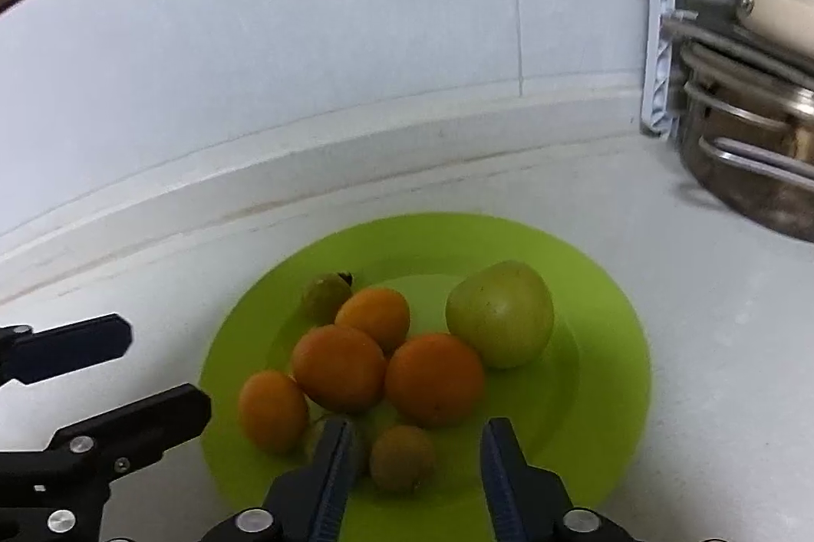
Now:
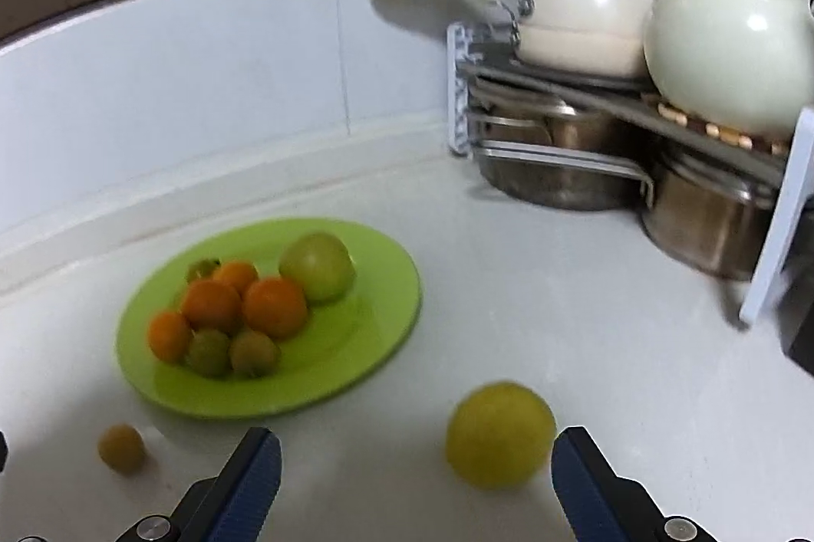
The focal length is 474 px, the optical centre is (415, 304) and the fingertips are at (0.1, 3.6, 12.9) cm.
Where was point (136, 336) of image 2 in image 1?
[229, 387]
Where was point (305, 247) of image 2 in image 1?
[492, 288]
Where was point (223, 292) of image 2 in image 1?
[359, 351]
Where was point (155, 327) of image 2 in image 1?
[252, 393]
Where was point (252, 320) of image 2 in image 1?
[404, 402]
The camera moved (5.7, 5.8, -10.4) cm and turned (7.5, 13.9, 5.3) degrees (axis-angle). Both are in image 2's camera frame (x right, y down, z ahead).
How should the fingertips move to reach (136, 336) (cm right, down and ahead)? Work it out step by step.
In image 1: (229, 387)
Lens distortion: significant, but it mostly cancels in the depth
Corrected for the turn = (229, 387) rotated by (-7.5, -13.9, -5.3) degrees = (82, 496)
Shift in y = 496 − 336 = 160 px
Pixels from centre = 496 − 304 = 192 px
Depth = (focal length × move down − pixels from centre × move ahead) ÷ shift = (474 × 5.8 − 192 × (-10.4)) ÷ 160 = (2749.2 − (-1996.8)) ÷ 160 = 4746 ÷ 160 = 29.7 cm
Right of the camera ≈ -20.0 cm
Down from the camera ≈ 2.2 cm
Offset = (right, down, depth) − fingertips = (-20.0, 2.2, 29.7) − (0.1, 3.6, 12.9) = (-20.1, -1.4, 16.8) cm
Between the fingers? no
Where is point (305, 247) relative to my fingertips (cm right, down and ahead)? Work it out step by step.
In image 1: (492, 288)
Lens distortion: small
Corrected for the turn = (492, 288) rotated by (-7.5, -13.9, -5.3) degrees = (377, 349)
Shift in y = 349 − 247 = 102 px
Pixels from centre = 349 − 304 = 45 px
Depth = (focal length × move down − pixels from centre × move ahead) ÷ shift = (474 × 5.8 − 45 × (-10.4)) ÷ 102 = (2749.2 − (-468)) ÷ 102 = 3217.2 ÷ 102 = 31.5 cm
Right of the camera ≈ -7.5 cm
Down from the camera ≈ -3.9 cm
Offset = (right, down, depth) − fingertips = (-7.5, -3.9, 31.5) − (0.1, 3.6, 12.9) = (-7.6, -7.5, 18.6) cm
Between the fingers? no
